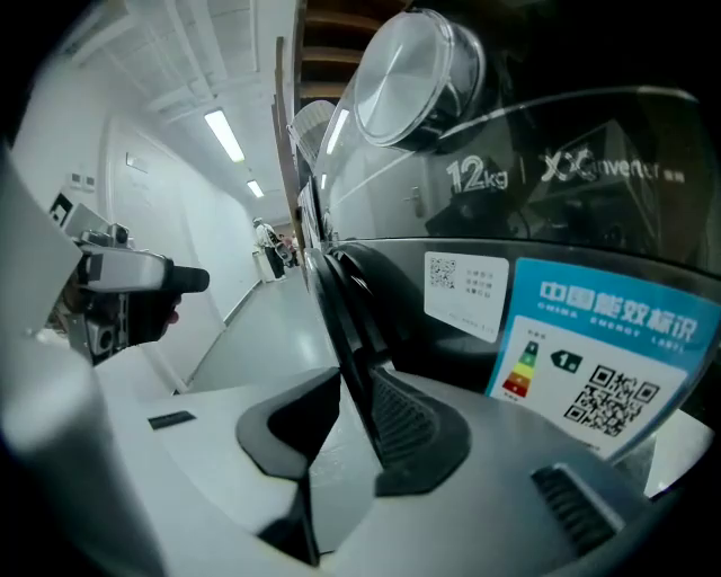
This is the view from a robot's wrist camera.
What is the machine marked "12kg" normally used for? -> Washing clothes
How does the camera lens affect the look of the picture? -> It gives a wide fisheye view that bends straight lines and leaves the corners dark.
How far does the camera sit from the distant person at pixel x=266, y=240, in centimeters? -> about 341 centimeters
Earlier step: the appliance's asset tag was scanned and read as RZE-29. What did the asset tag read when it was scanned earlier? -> The asset tag read RZE-29.
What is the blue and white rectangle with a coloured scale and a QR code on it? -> A China Energy Label sticker
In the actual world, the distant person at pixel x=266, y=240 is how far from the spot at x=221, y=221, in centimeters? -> about 125 centimeters
